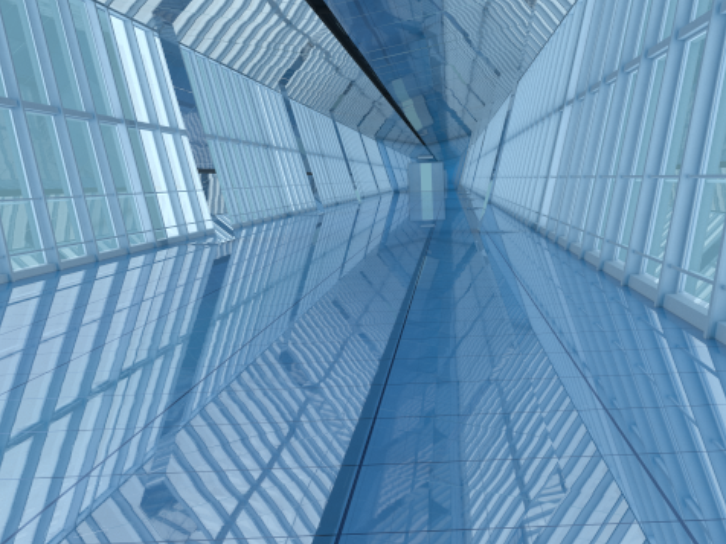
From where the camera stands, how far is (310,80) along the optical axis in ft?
130

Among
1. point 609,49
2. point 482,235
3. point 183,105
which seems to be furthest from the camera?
point 183,105

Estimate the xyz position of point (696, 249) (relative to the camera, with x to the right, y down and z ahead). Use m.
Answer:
(4.80, -0.29, 19.56)

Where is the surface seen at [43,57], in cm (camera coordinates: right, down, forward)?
(-503, -323, 2070)

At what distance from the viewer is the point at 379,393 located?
6939 millimetres

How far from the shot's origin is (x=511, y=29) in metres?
29.8

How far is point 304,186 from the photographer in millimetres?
44251

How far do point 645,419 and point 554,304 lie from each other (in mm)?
5130

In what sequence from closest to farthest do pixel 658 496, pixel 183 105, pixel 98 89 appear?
pixel 658 496
pixel 183 105
pixel 98 89

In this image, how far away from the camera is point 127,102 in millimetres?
41853

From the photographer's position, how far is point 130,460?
18.4 feet

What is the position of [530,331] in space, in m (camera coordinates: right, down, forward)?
(1.11, 0.37, 9.23)

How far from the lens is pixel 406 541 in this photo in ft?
13.9

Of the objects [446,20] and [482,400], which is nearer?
[482,400]

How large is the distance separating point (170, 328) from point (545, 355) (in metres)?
3.52

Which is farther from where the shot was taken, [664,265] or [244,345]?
[664,265]

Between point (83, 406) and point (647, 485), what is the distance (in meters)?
3.23

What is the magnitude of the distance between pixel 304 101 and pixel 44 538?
174 ft

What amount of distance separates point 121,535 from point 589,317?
5.90m

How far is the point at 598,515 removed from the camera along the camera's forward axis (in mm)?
4400

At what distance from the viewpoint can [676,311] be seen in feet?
32.2

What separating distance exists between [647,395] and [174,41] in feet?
70.2

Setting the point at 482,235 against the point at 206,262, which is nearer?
the point at 206,262
